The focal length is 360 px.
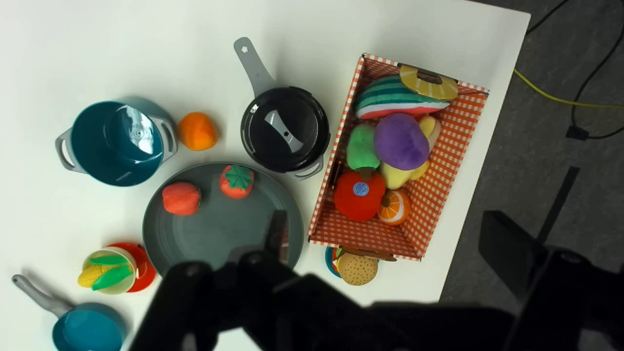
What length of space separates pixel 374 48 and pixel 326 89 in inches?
3.66

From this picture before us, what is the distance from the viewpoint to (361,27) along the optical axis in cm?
52.3

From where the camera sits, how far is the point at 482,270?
1.632 meters

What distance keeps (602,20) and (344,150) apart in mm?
1370

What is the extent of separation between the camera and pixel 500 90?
1.881ft

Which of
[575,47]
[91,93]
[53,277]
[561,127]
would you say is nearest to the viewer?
[91,93]

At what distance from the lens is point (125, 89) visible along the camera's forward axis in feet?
1.705

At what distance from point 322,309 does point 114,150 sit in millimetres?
549

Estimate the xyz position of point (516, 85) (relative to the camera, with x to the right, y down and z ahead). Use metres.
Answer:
(0.778, -0.350, 1.368)

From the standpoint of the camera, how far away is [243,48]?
44.9cm

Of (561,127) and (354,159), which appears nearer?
(354,159)

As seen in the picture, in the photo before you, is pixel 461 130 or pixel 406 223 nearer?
pixel 461 130

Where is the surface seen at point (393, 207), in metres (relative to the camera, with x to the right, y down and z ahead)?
(0.125, 0.049, 0.557)

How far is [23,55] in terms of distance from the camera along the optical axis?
0.493 m

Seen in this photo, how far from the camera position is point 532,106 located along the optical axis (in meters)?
1.400

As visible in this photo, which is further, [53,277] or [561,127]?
[561,127]

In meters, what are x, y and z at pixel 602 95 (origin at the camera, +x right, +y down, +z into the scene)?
(1.137, -0.319, 1.407)

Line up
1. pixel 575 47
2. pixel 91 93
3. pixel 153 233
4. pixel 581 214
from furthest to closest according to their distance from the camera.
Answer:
pixel 581 214 > pixel 575 47 > pixel 153 233 > pixel 91 93

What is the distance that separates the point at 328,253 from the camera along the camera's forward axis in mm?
624

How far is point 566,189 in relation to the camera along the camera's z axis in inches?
60.14

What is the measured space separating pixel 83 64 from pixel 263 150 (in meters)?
0.286

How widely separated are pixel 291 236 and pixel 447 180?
261 mm

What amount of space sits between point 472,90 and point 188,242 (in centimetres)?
49.0
